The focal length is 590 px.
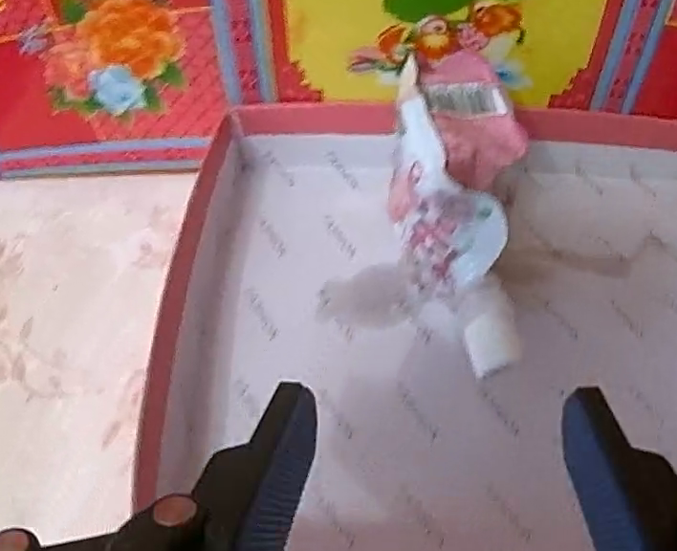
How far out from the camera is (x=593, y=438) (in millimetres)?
94

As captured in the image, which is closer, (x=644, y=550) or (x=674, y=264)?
(x=644, y=550)

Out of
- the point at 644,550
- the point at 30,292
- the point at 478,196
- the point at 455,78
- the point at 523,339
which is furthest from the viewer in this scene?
the point at 30,292

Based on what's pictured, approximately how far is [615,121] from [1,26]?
0.835ft

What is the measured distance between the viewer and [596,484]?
9.0 centimetres

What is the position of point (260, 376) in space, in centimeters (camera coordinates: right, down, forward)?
(-2.7, 3.4, 19.5)

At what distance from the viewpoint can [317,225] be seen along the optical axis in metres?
0.23

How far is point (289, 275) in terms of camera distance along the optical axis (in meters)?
0.22

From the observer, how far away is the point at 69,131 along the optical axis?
0.24 m

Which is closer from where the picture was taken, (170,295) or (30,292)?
(170,295)

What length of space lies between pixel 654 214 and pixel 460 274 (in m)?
0.12

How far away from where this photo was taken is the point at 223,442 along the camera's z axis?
0.18m

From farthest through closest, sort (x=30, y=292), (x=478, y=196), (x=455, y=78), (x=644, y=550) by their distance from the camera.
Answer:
(x=30, y=292) > (x=455, y=78) > (x=478, y=196) > (x=644, y=550)

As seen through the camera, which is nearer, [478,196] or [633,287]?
[478,196]

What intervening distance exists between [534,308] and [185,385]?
0.408 feet

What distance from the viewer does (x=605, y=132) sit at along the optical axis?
0.22 meters

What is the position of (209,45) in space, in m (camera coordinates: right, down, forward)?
(-0.050, -0.084, 0.202)

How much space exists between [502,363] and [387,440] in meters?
0.05

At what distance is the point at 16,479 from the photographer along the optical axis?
177 millimetres

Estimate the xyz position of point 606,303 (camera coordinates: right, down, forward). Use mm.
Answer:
(99, 11, 202)

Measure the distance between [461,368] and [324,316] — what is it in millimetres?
51

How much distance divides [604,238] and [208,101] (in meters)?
0.17

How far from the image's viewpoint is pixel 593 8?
0.18 metres
